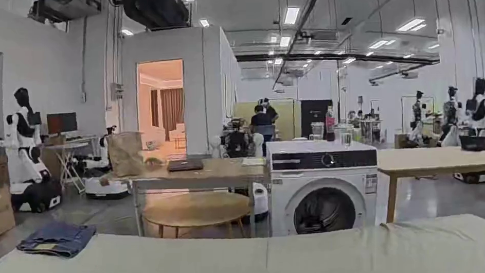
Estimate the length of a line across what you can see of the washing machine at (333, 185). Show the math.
Real span ≈ 57.2 cm
Edges: (271, 188), (377, 184)
Span in the image = √((377 - 271)² + (188 - 184)²) = 106 px
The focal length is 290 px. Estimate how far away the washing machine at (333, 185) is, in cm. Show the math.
Distance = focal length · real span / span in the image = 290 · 57.2 / 106 = 156.5 cm
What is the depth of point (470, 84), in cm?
528.0
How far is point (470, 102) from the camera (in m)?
3.622
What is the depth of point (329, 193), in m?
1.570
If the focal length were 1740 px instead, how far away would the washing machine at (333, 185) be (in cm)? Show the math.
Distance = focal length · real span / span in the image = 1740 · 57.2 / 106 = 938.9 cm
